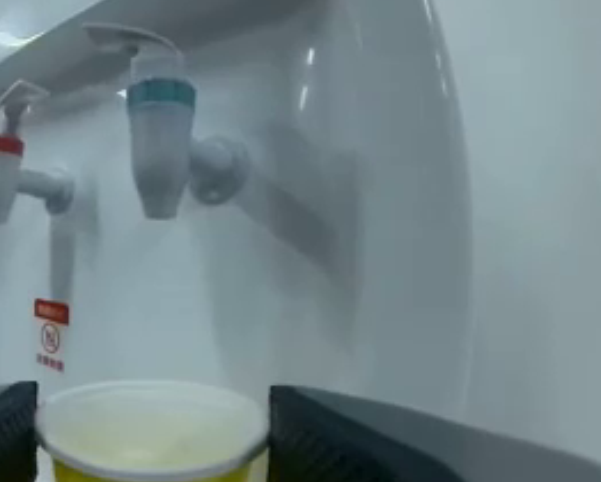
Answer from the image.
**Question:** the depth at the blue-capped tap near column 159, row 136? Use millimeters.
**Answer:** 93 mm

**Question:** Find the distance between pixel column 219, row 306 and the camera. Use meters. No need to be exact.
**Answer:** 0.14 m

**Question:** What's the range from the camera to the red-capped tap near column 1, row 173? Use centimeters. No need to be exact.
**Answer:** 12 cm

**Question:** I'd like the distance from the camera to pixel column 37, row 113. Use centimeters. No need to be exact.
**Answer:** 16 cm

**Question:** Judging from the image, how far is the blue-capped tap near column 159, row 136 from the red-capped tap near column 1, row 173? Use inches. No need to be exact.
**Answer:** 4 in

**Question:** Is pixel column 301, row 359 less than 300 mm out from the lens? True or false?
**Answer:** True

